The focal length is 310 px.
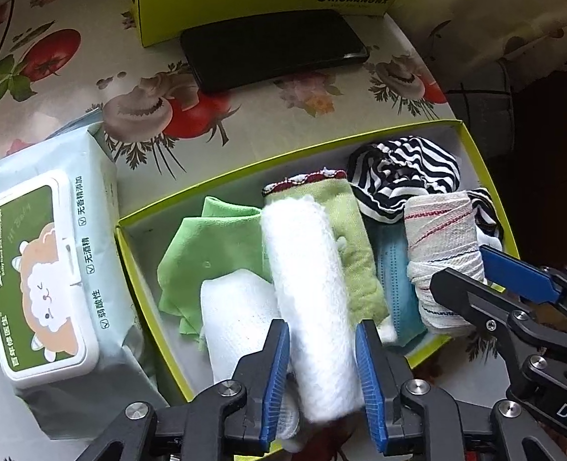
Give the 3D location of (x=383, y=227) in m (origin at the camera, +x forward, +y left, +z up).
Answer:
(0.194, -0.065, 0.003)

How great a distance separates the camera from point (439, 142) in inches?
10.02

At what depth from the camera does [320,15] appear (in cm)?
25.1

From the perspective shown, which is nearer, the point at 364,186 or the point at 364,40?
the point at 364,186

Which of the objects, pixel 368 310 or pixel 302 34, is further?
pixel 302 34

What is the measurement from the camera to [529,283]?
0.130 m

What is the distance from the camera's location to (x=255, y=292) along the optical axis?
15.3 centimetres

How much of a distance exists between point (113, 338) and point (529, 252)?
1077 mm

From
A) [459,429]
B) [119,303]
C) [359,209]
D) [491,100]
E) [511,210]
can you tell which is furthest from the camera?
[511,210]

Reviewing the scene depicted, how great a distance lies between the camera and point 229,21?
225 millimetres

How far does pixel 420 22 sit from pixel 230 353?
0.401 meters

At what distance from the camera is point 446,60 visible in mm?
347

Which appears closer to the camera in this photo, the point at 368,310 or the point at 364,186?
the point at 368,310

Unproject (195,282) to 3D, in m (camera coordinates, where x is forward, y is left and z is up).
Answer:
(0.165, 0.050, -0.028)

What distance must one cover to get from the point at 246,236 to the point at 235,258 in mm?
14

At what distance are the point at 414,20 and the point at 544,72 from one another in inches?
20.20

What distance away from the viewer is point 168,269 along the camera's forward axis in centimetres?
16.3

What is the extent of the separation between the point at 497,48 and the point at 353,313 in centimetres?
40.2

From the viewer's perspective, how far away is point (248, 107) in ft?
0.726

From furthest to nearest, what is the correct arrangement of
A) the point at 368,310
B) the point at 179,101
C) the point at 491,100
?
1. the point at 491,100
2. the point at 179,101
3. the point at 368,310

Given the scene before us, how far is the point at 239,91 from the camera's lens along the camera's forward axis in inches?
8.76

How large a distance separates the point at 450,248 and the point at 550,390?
0.089 meters

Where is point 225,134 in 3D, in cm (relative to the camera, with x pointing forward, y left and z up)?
(21.2, 4.3, 6.9)
